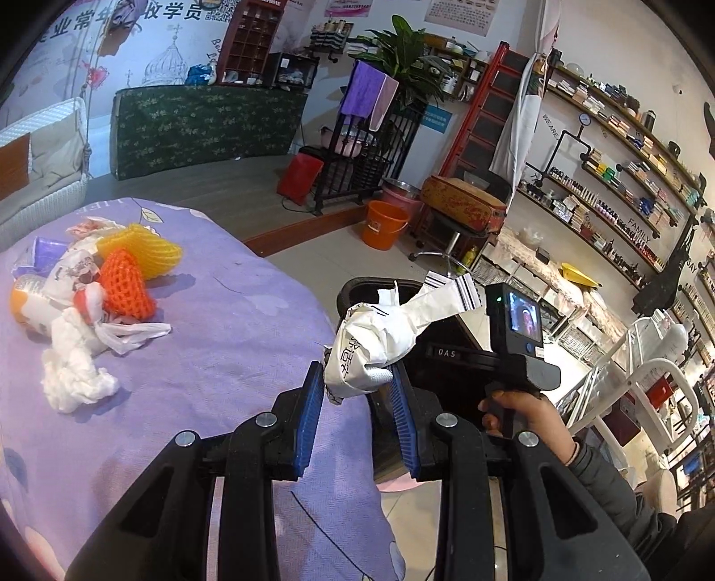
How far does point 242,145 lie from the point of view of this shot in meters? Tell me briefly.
About 2.10 meters from the camera.
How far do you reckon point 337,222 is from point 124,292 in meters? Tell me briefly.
The distance is about 1.72 meters.
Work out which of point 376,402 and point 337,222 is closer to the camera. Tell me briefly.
Looks like point 376,402.
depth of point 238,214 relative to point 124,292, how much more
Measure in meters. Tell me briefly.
About 1.21 meters further away.
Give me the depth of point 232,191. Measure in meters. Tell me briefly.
Roughly 1.59 meters.
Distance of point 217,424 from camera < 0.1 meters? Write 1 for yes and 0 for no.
0
